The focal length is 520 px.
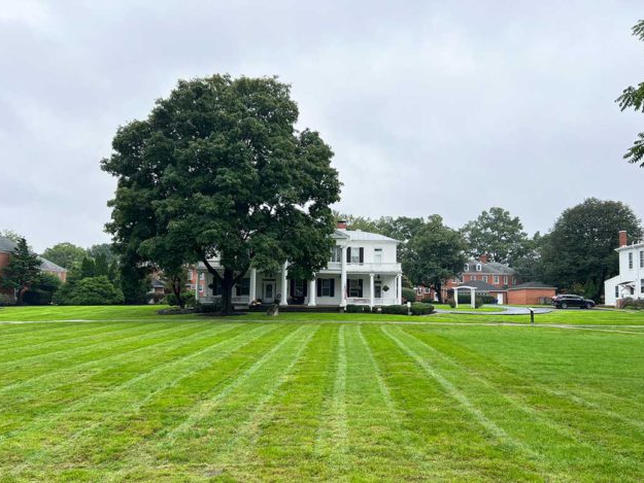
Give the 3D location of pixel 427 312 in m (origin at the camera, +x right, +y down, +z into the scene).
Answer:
(7.64, 5.17, 37.93)

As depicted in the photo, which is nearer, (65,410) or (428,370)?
(65,410)

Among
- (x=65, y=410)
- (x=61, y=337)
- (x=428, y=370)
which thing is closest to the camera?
(x=65, y=410)

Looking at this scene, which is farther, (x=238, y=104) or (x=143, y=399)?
(x=238, y=104)

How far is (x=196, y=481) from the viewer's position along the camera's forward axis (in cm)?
461

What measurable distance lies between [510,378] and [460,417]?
343 cm

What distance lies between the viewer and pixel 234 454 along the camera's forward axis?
5276mm

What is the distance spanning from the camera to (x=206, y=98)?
2969 centimetres

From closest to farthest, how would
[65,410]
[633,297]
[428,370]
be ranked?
[65,410] → [428,370] → [633,297]

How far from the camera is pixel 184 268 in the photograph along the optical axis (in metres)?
40.1

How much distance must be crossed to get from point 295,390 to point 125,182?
86.2 feet

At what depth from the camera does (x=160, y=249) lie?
27.8 m

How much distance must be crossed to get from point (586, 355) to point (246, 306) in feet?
102

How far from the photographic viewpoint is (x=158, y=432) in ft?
19.6

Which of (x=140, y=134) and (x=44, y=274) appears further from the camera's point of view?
(x=44, y=274)

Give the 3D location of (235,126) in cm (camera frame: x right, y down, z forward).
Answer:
(-485, -646, 2904)

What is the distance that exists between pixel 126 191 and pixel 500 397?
25353mm

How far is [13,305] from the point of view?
167 feet

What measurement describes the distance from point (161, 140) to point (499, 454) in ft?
90.9

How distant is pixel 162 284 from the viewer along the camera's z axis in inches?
2573

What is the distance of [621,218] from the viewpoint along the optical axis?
6724 cm

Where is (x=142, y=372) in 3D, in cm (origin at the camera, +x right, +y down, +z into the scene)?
(-342, 250, 988)

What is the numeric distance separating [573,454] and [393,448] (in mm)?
1818
